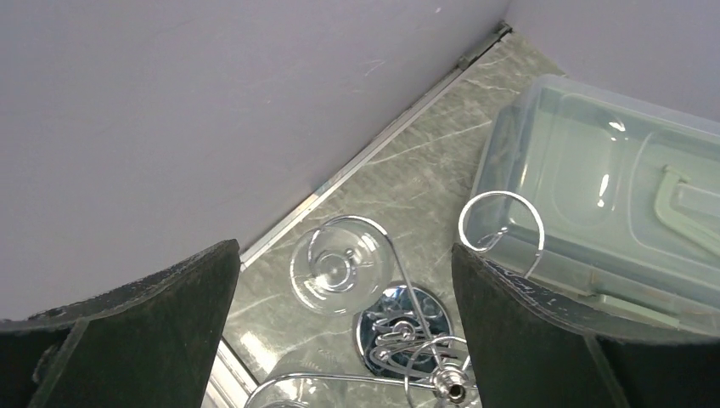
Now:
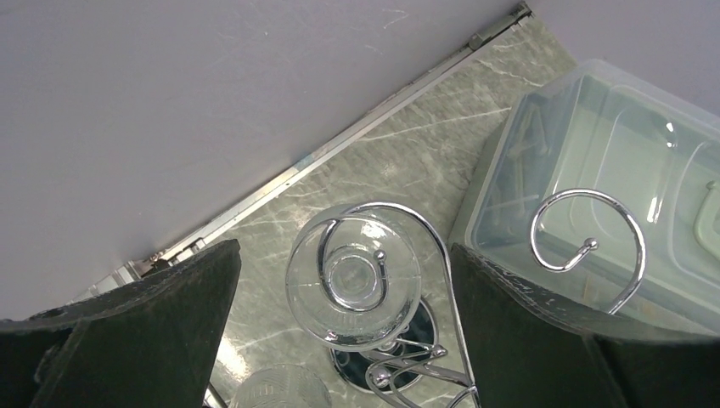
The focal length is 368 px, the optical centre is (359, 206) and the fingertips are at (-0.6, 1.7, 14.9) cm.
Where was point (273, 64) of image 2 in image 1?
[277, 120]
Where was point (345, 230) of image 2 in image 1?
[322, 239]
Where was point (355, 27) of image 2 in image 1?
[339, 81]
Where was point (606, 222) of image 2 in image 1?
[567, 210]
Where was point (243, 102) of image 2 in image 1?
[259, 151]
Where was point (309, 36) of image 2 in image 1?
[301, 96]
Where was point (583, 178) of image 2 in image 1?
[543, 176]
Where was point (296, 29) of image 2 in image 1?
[290, 93]
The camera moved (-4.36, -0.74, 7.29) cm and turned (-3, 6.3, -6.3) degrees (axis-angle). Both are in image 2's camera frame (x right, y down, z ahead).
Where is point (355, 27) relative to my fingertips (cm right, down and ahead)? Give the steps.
In image 1: (339, 81)
Lens distortion: small
Without the rotation = (339, 81) rotated by (3, -6.3, 6.3) degrees = (313, 54)
Disparity in x = 313 - 355 = -42 px
Pixels from centre = 313 - 359 = -46 px
Depth = (focal length * move right - pixels from centre * move ahead) / disparity = (368 * (-4.36) - (-46) * 7.29) / (-42) = (-1604.48 - (-335.34)) / (-42) = -1269.14 / (-42) = 30.2 cm
Right of the camera = (x - centre x) * depth / focal length = (355 - 359) * 30.2 / 368 = -0.3 cm
Down from the camera = (y - centre y) * depth / focal length = (27 - 206) * 30.2 / 368 = -14.7 cm
From the fingertips = (right, down, depth) - fingertips = (-0.3, -14.7, 30.2) - (-0.6, 1.7, 14.9) = (0.3, -16.4, 15.3) cm
Would closing now pinch that exact spot? no
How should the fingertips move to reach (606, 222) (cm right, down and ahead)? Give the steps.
In image 1: (567, 210)
Lens distortion: small
Without the rotation = (567, 210) rotated by (3, -6.3, 6.3) degrees = (516, 210)
Disparity in x = 516 - 606 = -90 px
Pixels from centre = 516 - 359 = 157 px
Depth = (focal length * move right - pixels from centre * move ahead) / disparity = (368 * (-4.36) - 157 * 7.29) / (-90) = (-1604.48 - 1144.53) / (-90) = -2749.01 / (-90) = 30.5 cm
Right of the camera: about 20.8 cm
Down from the camera: about 1.3 cm
From the fingertips = (right, down, depth) - fingertips = (20.8, 1.3, 30.5) - (-0.6, 1.7, 14.9) = (21.4, -0.4, 15.6) cm
Would closing now pinch that exact spot? no
